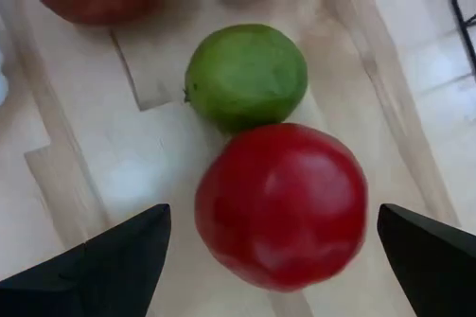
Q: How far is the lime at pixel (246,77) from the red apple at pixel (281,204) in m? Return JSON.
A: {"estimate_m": 0.053}
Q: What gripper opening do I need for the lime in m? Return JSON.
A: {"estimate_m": 0.046}
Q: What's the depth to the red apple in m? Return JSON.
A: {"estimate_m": 0.099}
